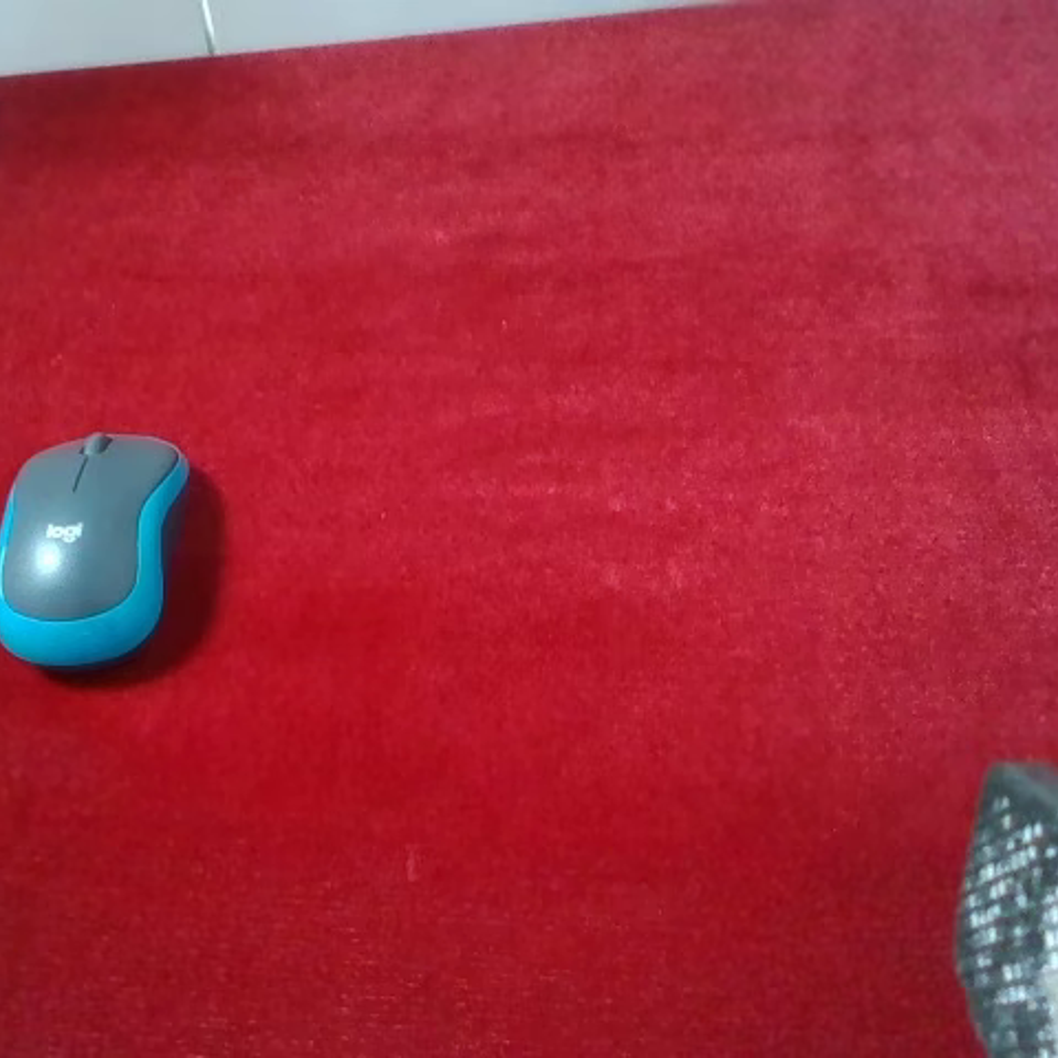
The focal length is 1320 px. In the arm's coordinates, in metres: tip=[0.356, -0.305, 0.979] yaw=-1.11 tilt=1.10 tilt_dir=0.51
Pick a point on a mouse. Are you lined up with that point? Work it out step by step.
Mouse: pixel (89, 508)
Going straight down, the gripper lands: below the picture
Offset right in the picture ≈ -0.123 m
Offset up in the picture ≈ 0.230 m
Picture right, in the arm's axes = (cos(yaw), sin(yaw)) = (cos(-1.11), sin(-1.11)) = (0.445, -0.896)
Picture up, in the arm's axes = (-sin(yaw), cos(yaw)) = (0.896, 0.445)
Move = offset right · picture right + offset up · picture up = -0.123 · (0.445, -0.896) + 0.230 · (0.896, 0.445) = (0.151, 0.213) m
Goal = tip + move = (0.356, -0.305) + (0.151, 0.213) = (0.507, -0.092) m
Distance to move = √(0.151² + 0.213²) = 0.261 m
Lined up (within 0.02 m)? 0.261 ≥ 0.02, so no
